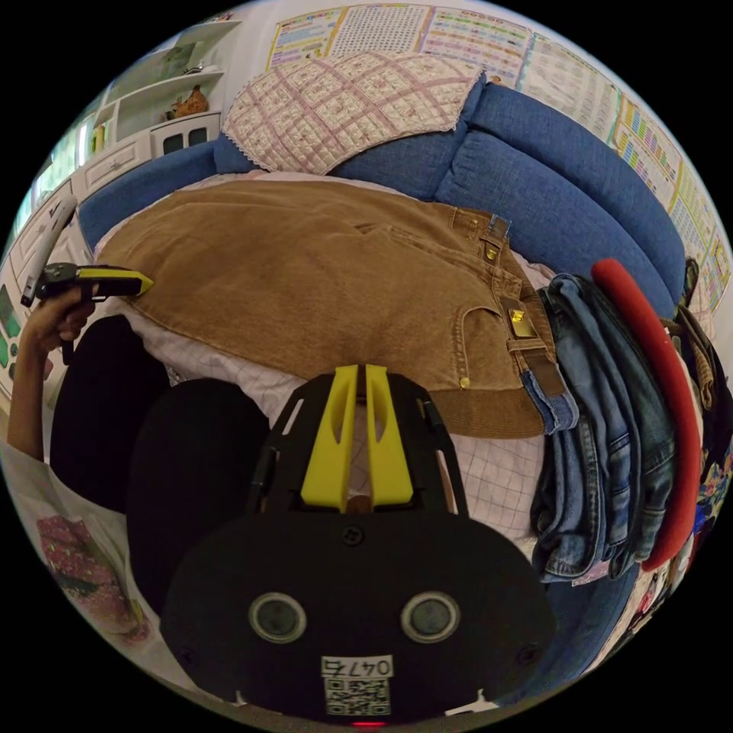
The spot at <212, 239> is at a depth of 0.470 m.
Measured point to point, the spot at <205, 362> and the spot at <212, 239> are 0.448 m apart.
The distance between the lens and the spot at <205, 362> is 0.320 m.
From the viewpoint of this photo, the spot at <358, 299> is 0.402 m away.
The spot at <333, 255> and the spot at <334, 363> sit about 0.284 m from each other.
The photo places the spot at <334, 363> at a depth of 0.337 m.
